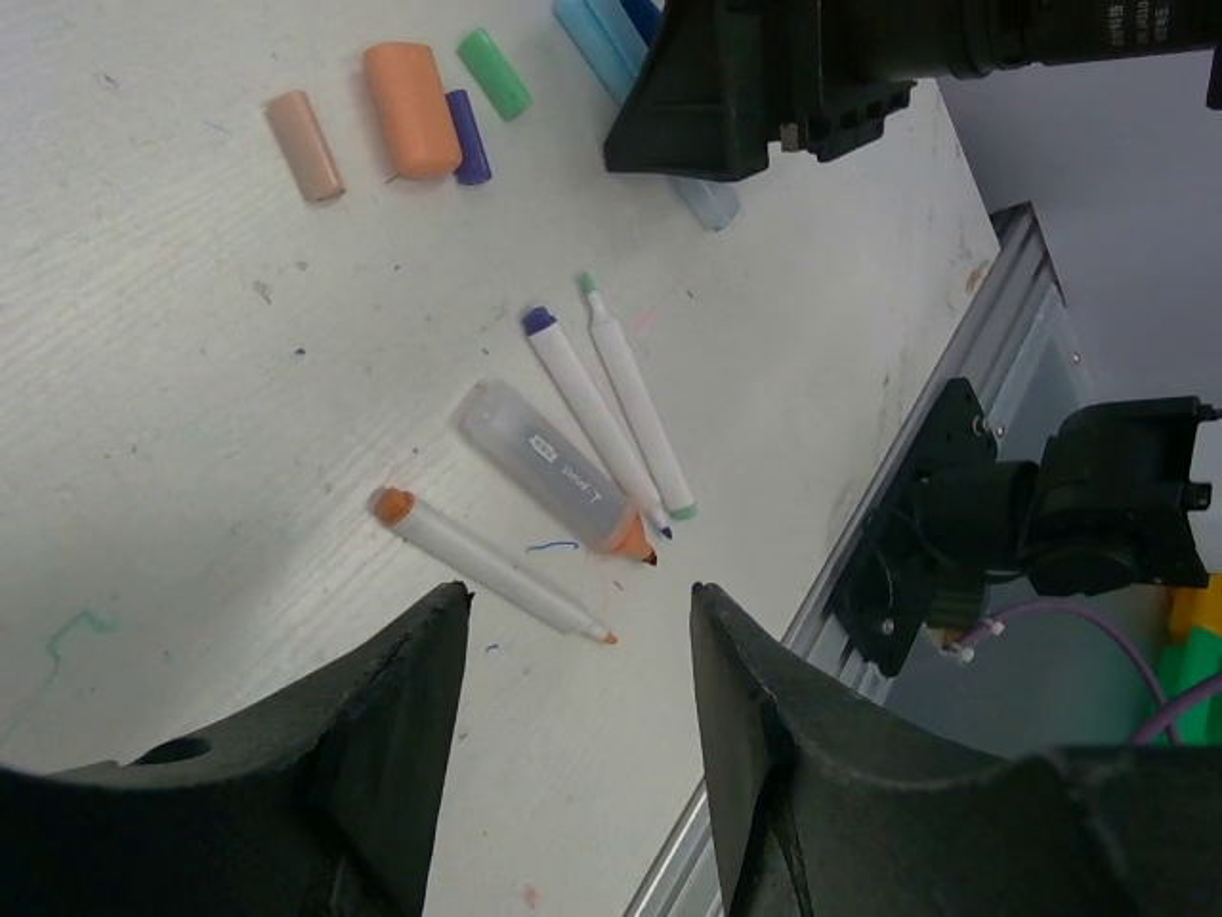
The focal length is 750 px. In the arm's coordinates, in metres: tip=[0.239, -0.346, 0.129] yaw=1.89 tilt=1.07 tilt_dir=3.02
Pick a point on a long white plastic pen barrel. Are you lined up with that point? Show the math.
Long white plastic pen barrel: pixel (401, 511)
Where the gripper would land if it went straight down: (365, 559)
Offset right in the image ≈ 0.008 m
Offset up in the image ≈ 0.016 m
Image right, in the arm's axes = (cos(yaw), sin(yaw)) = (cos(1.89), sin(1.89)) = (-0.314, 0.949)
Image up, in the arm's axes = (-sin(yaw), cos(yaw)) = (-0.949, -0.314)
Move = offset right · image right + offset up · image up = 0.008 · (-0.314, 0.949) + 0.016 · (-0.949, -0.314) = (-0.018, 0.003) m
Target = tip + move = (0.239, -0.346) + (-0.018, 0.003) = (0.221, -0.343) m
Distance to move = √((-0.018)² + 0.003²) = 0.018 m
Lined up (within 0.02 m)? 0.018 < 0.02, so yes
